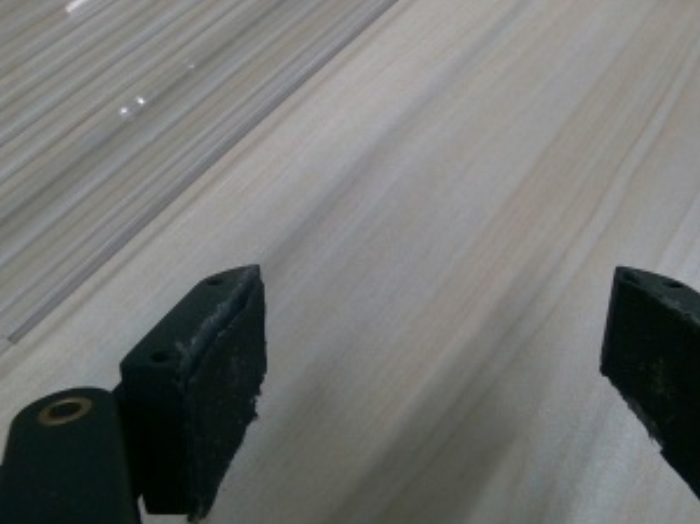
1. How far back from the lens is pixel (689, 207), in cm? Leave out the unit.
15.0
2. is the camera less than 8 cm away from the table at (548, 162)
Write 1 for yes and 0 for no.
0
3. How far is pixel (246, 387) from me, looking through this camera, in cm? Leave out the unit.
8.9
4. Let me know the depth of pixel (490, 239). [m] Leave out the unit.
0.145
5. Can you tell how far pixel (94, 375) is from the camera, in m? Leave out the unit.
0.130
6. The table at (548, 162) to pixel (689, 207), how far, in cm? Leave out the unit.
4.6
